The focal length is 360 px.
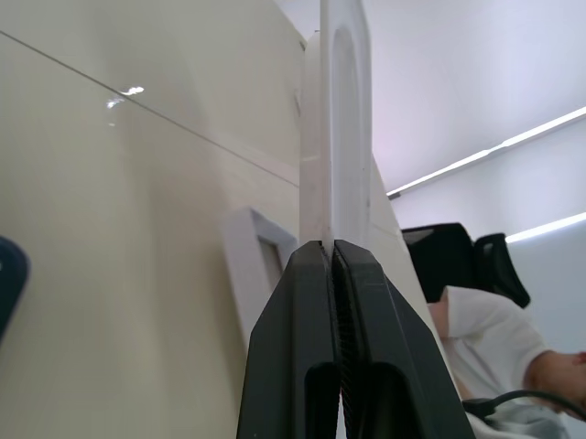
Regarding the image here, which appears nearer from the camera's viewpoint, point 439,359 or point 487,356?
point 439,359

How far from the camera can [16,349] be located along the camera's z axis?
0.123m

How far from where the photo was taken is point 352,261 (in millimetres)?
81

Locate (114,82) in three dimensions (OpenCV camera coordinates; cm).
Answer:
(-11.1, -8.7, 22.4)

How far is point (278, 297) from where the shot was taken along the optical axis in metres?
0.072

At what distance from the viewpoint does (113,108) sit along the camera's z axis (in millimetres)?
215

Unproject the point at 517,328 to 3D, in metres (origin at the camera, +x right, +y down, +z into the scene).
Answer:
(0.592, 0.281, 0.938)

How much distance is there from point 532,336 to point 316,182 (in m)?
1.087

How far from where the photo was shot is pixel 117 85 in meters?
0.225

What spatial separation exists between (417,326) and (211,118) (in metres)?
0.273

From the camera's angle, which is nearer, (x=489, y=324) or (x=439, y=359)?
(x=439, y=359)

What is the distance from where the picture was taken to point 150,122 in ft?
0.778

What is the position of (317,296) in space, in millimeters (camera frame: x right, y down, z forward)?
(5, 14, 69)

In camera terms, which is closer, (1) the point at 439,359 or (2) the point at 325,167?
(1) the point at 439,359

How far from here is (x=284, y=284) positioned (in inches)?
2.98

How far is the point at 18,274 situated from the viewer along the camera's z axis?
0.388 ft

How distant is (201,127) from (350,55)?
173mm

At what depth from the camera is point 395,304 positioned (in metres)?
0.070

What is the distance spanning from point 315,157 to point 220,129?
222 millimetres

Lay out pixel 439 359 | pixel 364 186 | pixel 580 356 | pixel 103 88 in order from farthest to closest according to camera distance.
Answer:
pixel 580 356 > pixel 103 88 > pixel 364 186 > pixel 439 359

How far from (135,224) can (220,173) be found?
0.103 m

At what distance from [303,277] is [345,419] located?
1.09 inches

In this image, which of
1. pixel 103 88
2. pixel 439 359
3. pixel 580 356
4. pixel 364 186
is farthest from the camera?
pixel 580 356
